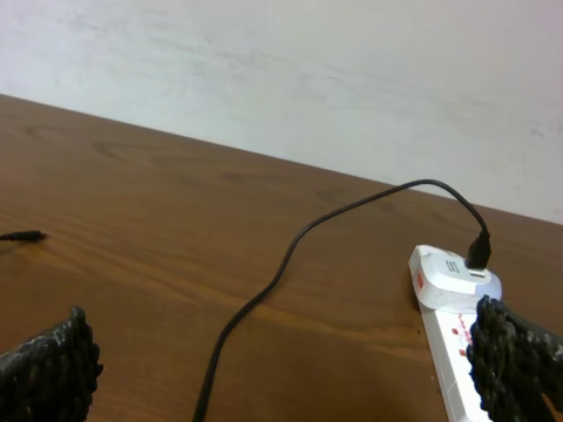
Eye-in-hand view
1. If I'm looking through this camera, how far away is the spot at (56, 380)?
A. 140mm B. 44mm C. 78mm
C
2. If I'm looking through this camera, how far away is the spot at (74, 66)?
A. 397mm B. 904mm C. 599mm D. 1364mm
C
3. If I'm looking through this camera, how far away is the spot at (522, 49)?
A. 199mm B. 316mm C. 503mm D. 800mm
C
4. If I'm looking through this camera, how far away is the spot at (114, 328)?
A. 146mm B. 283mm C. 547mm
B
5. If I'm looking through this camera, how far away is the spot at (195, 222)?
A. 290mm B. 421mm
B
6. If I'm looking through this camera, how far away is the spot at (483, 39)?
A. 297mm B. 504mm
B
